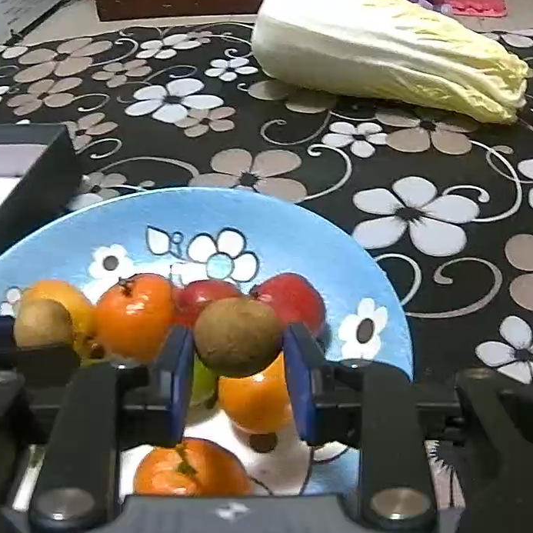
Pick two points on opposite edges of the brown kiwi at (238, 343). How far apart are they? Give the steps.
True span ≈ 2.0 cm
Edge pixels: (238, 298), (238, 377)
Span in the image = 377 − 298 = 79 px
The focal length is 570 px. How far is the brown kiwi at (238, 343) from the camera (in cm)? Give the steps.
Distance from the camera = focal length × true span / span in the image = 570 × 2.0 / 79 = 14.4 cm
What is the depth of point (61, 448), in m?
0.07
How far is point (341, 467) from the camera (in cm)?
18.8
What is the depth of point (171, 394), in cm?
9.5
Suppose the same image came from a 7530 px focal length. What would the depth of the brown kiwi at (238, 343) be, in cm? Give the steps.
Distance from the camera = focal length × true span / span in the image = 7530 × 2.0 / 79 = 190.6 cm
